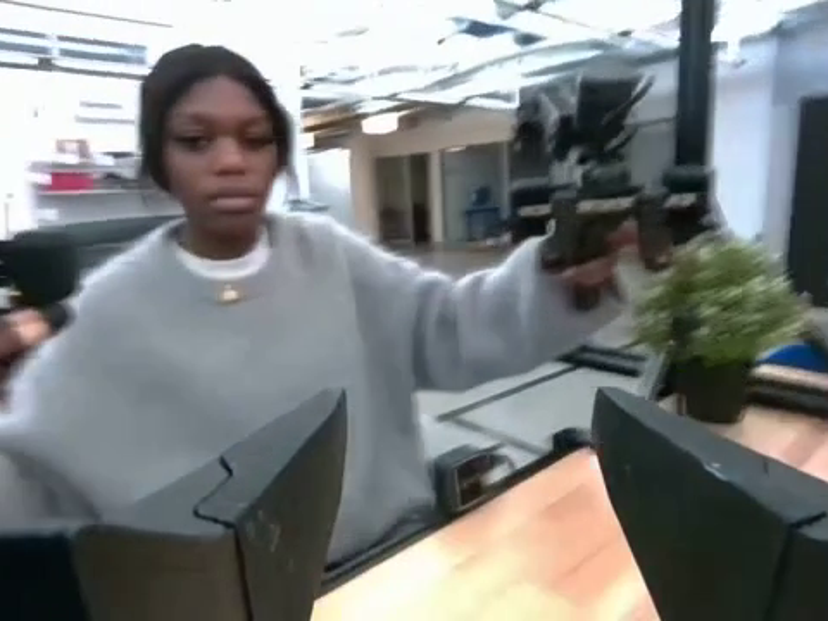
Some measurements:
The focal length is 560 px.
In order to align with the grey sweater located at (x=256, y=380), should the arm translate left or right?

That's left.

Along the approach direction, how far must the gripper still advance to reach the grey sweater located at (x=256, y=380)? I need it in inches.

About 14.4 in along the axis.

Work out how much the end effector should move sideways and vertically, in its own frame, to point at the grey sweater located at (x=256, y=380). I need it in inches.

Move 6.2 in left and 7.2 in down.

